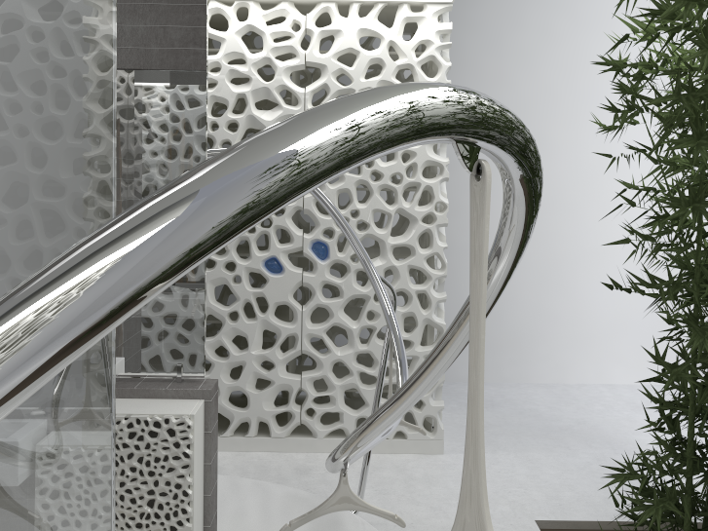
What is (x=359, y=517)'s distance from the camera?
4.52m

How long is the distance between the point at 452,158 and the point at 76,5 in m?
6.63

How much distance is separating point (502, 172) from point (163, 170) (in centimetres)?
273

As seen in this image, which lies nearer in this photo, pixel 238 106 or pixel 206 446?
pixel 206 446

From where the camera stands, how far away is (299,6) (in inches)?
235

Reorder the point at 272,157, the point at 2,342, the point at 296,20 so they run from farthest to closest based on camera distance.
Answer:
the point at 296,20, the point at 272,157, the point at 2,342

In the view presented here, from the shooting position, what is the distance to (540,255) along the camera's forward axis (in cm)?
825

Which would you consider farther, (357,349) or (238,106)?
(238,106)

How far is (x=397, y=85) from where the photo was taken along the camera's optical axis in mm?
766

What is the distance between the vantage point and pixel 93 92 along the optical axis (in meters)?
1.85

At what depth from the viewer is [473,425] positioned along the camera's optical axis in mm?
964

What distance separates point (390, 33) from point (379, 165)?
2.96 ft

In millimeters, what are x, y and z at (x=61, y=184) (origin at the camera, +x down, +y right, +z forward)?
(-156, -565, 1662)

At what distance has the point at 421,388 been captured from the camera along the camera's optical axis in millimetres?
2214

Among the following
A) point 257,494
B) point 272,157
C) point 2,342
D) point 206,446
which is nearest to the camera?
point 2,342

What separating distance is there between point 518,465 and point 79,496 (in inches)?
176

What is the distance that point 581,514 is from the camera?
5.01 metres

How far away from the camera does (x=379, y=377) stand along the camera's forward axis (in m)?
4.86

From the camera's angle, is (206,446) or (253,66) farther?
(253,66)

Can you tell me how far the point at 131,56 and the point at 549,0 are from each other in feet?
17.9

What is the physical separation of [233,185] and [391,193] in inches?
256

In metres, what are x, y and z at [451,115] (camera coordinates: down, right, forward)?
(-0.14, 0.09, 0.80)

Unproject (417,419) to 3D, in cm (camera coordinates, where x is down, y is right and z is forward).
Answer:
(107, 44, 607)
